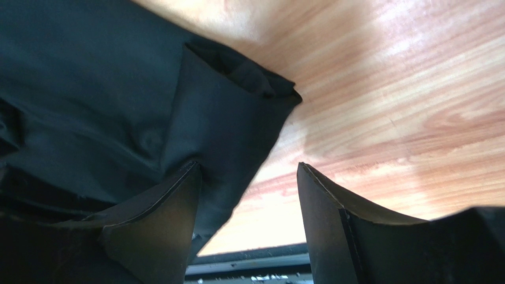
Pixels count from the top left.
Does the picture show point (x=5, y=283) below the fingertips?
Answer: yes
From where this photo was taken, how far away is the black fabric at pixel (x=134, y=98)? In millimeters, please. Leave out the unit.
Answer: 166
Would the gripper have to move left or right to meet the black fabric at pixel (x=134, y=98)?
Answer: left
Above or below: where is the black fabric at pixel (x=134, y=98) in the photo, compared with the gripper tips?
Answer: above
